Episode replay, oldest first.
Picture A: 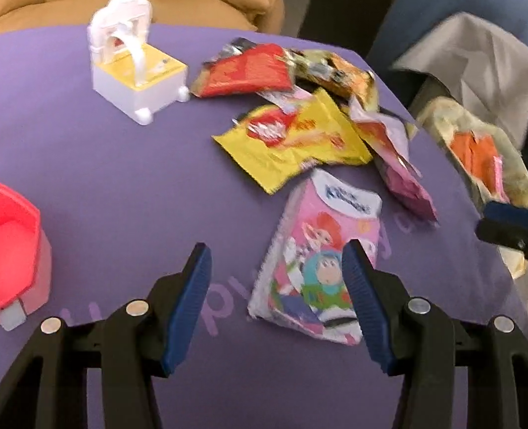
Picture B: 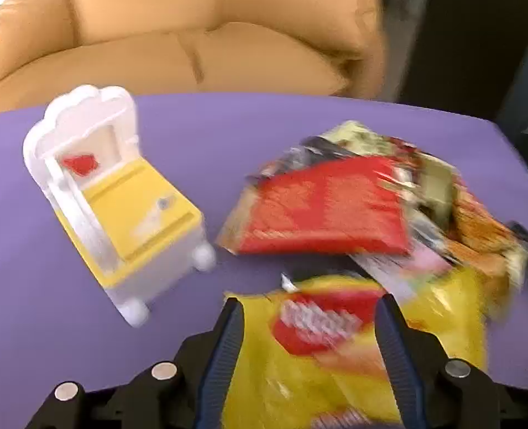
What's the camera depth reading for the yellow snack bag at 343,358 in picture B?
roughly 0.122 m
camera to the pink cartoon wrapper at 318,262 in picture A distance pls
roughly 0.168 m
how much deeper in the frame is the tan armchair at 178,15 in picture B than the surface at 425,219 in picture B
roughly 0.443 m
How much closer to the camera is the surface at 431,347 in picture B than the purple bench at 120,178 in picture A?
0.097 m
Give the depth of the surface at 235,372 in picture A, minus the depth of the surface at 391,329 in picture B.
0.042 m
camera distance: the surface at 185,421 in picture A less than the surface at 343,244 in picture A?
yes
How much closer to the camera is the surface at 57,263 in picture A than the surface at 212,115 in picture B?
0.108 m
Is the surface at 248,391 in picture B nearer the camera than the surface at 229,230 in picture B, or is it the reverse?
the surface at 248,391 in picture B
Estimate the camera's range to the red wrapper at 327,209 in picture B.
roughly 0.145 m
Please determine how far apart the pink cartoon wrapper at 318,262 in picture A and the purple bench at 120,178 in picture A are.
roughly 0.131 m
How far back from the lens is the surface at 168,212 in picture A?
roughly 0.174 m
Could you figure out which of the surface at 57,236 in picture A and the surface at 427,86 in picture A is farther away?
the surface at 427,86 in picture A
